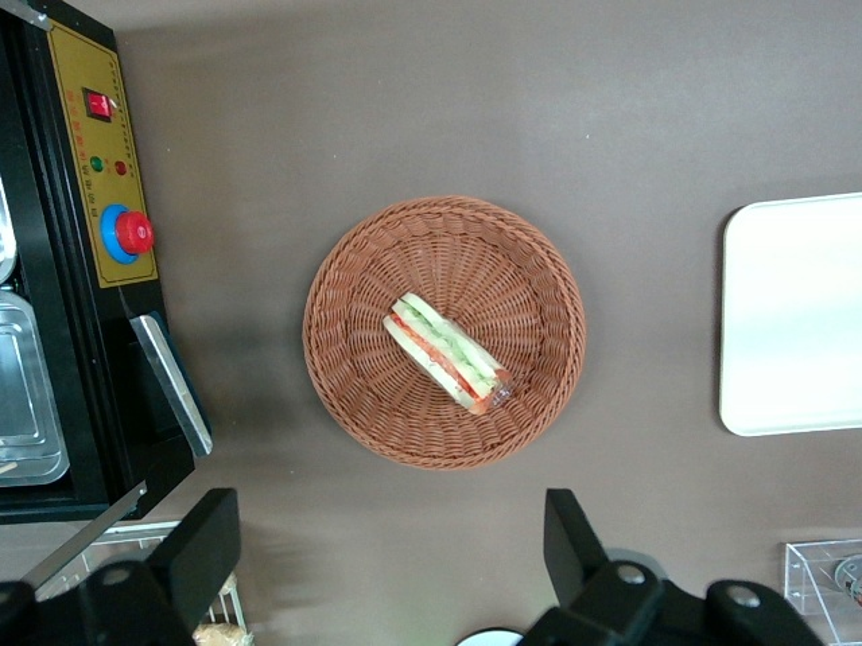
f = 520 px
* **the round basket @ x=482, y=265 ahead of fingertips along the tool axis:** 41 cm
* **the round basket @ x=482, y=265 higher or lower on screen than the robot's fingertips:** higher
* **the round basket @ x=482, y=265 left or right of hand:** right
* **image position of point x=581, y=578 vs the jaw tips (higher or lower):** lower
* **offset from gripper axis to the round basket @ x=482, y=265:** right: 7 cm and up: 5 cm
